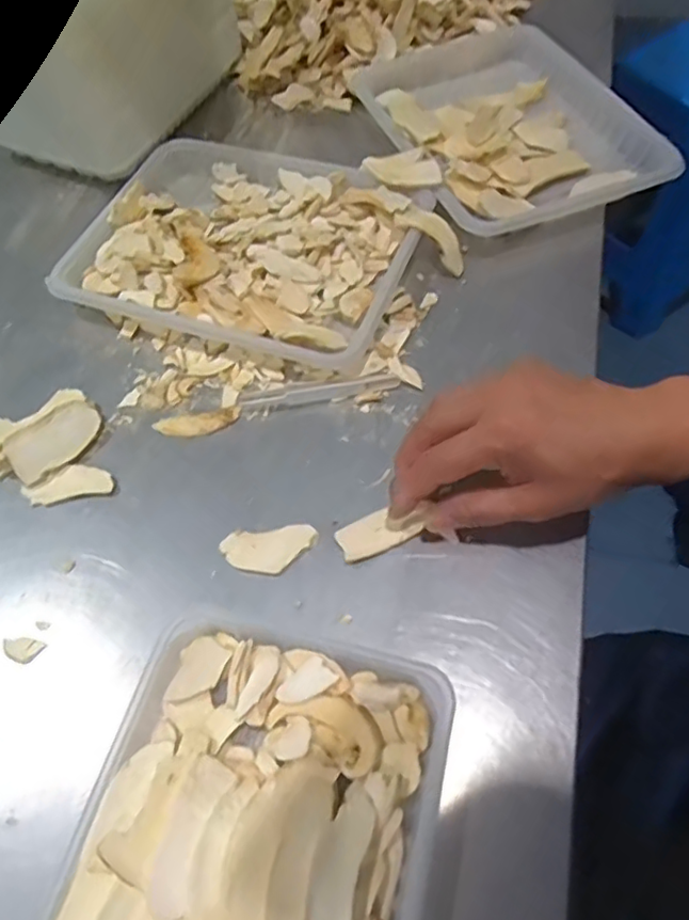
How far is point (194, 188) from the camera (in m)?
0.493
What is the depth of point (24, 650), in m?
0.364
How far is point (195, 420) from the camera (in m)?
0.440
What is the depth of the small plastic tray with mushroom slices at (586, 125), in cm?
57.4
